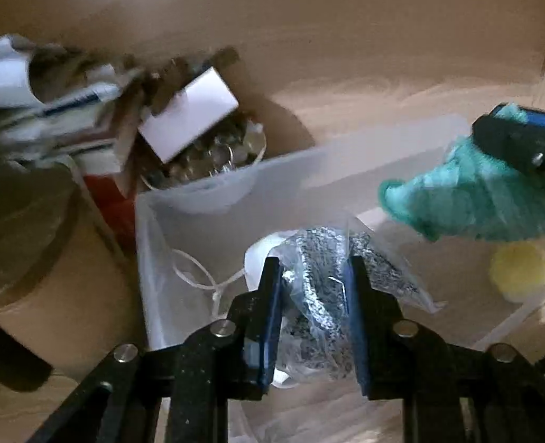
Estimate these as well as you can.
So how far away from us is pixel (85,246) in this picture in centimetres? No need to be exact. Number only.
14
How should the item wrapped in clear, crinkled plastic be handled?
Grip it gently to avoid tearing the wrapping.
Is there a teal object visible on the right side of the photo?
Yes, there is.
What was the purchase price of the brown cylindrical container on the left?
The photo cannot show its price.
